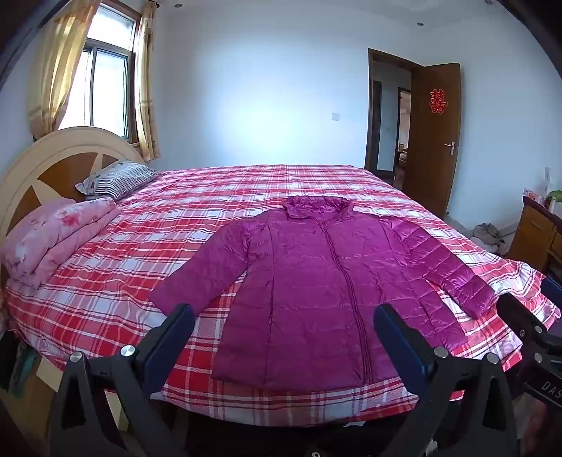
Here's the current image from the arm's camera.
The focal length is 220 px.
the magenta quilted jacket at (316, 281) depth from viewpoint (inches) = 13.5
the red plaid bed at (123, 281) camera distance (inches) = 14.7
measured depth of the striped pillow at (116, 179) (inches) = 35.5
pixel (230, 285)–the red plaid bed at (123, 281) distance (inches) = 10.3
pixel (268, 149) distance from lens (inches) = 86.6
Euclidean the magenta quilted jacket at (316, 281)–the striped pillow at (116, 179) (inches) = 47.2
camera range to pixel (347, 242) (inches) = 17.7
